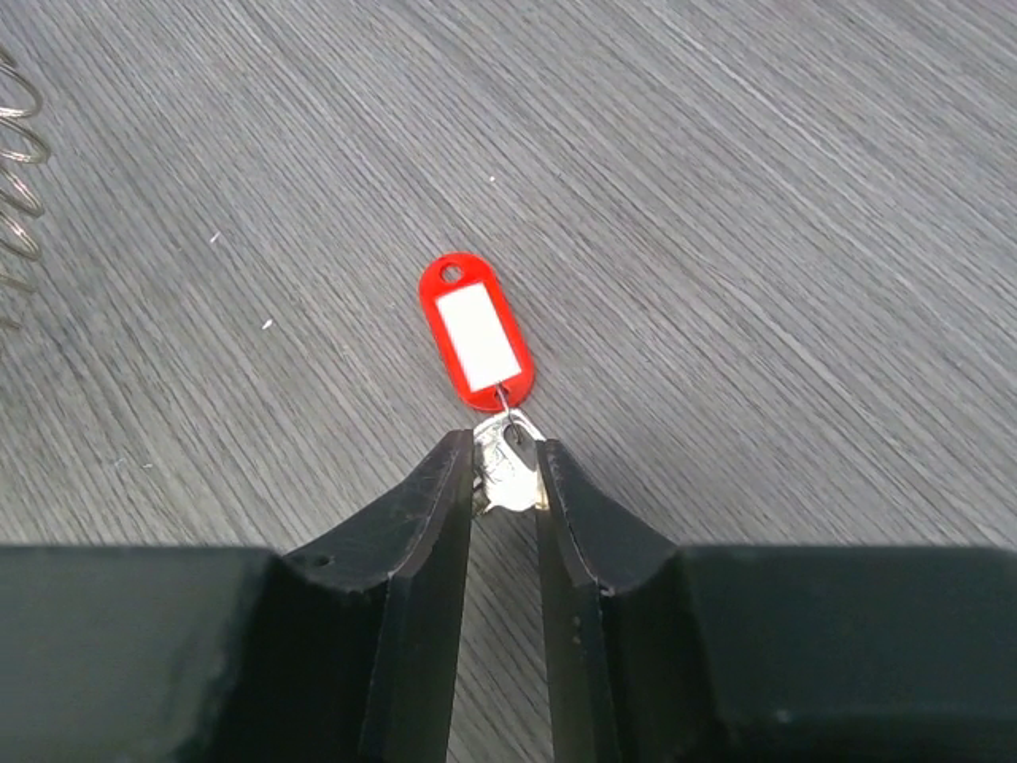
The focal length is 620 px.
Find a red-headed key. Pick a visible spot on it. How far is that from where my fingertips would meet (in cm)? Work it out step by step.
Where the fingertips would meet: at (499, 456), depth ≈ 14.9 cm
Red-headed key: at (467, 310), depth ≈ 16.6 cm
Ahead = object depth − fingertip depth = 16.6 − 14.9 = 1.7 cm
Right of the fingertips ≈ -0.9 cm
Down from the fingertips ≈ -3.7 cm
Total distance = √(ahead² + right² + down²) = √(1.7² + (-0.9)² + (-3.7)²) = 4.2 cm
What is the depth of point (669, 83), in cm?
19.4
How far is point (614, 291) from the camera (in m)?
0.175
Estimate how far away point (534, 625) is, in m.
0.150
